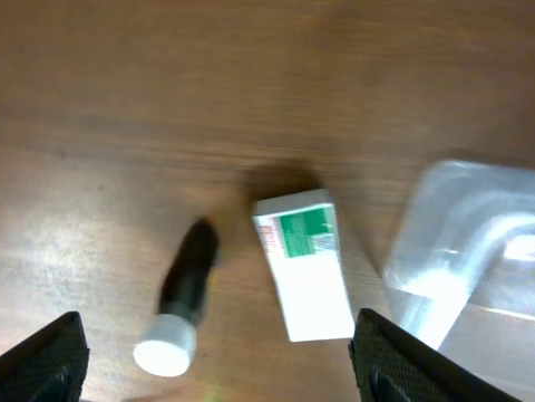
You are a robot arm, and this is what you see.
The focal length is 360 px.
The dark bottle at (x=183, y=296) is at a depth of 22.4 centimeters.
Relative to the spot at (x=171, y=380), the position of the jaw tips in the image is higher.
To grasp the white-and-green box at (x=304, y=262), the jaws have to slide right.
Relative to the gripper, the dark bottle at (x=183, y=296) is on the left.
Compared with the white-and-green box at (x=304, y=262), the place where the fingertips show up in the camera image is lower.
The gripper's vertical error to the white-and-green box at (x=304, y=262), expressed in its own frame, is 7.9 centimeters down.
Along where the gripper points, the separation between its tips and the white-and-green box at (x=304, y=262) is 14.0 centimeters.
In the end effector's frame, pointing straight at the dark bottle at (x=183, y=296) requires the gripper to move down.
